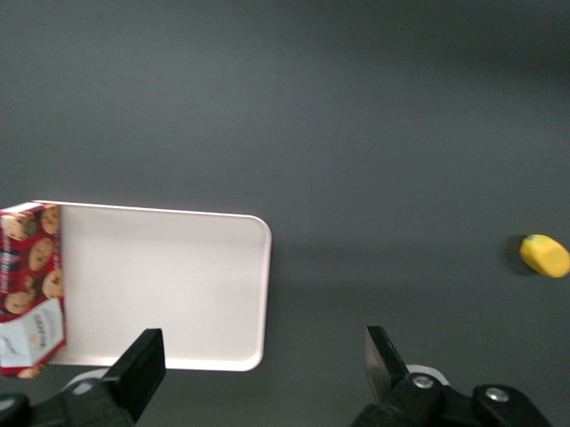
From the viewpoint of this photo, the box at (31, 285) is 460 millimeters away.
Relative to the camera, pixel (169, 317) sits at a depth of 545 millimeters.
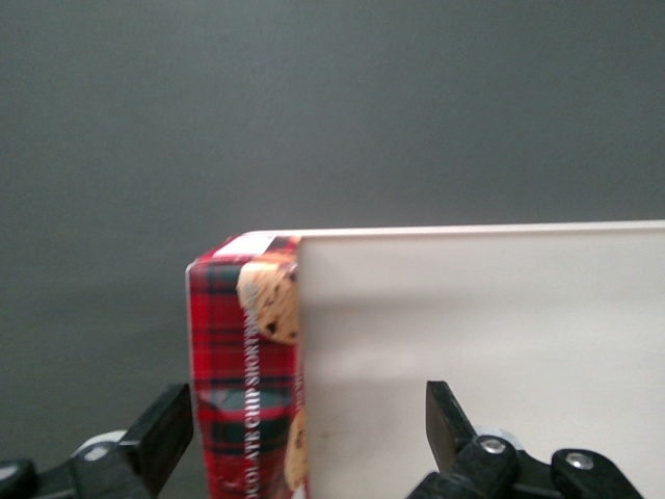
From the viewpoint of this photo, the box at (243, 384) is 133 millimeters away.
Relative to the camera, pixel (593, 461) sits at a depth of 93 millimeters.
